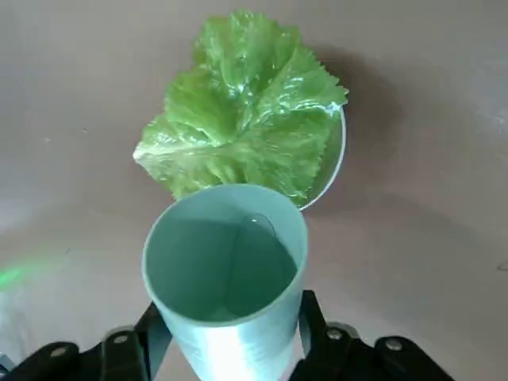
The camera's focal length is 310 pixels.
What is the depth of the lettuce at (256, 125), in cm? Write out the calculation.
Physical size ≈ 12.3 cm
Edges: (174, 78), (337, 172)
Apparent size = √((337 - 174)² + (172 - 78)²) = 188 px
Depth = focal length · physical size / apparent size = 310 · 12.3 / 188 = 20.3 cm
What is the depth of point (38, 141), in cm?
42.1
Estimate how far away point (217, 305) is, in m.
0.18
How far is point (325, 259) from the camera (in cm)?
26.8
